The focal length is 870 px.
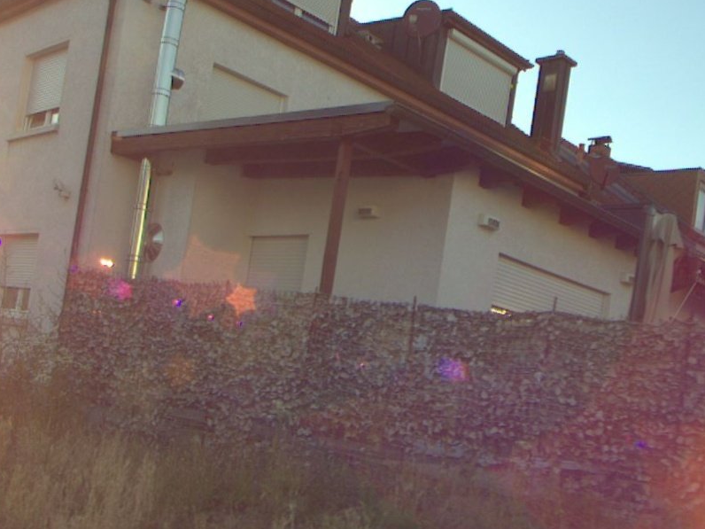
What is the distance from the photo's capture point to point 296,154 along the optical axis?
948cm

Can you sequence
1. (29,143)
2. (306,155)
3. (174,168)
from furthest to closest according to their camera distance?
(29,143), (174,168), (306,155)

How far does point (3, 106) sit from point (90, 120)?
283cm

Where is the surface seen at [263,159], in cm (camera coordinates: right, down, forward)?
(-103, -112, 990)

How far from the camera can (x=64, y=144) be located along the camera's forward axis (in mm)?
11849

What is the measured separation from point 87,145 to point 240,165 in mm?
2443

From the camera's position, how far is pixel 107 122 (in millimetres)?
11160

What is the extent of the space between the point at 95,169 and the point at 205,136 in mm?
2159

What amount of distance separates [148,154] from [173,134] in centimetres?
63

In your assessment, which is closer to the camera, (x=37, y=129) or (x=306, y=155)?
(x=306, y=155)

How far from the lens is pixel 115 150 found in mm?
11006

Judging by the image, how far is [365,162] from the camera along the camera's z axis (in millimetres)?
9192

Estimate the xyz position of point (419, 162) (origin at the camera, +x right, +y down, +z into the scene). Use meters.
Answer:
(0.64, -0.97, 8.97)

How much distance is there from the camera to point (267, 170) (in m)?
10.7

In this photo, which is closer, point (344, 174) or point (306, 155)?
point (344, 174)

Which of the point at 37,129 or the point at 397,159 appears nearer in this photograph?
the point at 397,159

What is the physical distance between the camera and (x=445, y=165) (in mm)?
8829

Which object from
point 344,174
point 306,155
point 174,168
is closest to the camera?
point 344,174

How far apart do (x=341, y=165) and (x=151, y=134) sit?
3276 mm

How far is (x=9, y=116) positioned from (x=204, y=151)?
196 inches

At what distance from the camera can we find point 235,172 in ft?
36.1

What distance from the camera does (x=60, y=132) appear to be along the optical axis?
473 inches

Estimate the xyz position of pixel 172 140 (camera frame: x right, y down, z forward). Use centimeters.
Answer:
(-211, -137, 1017)
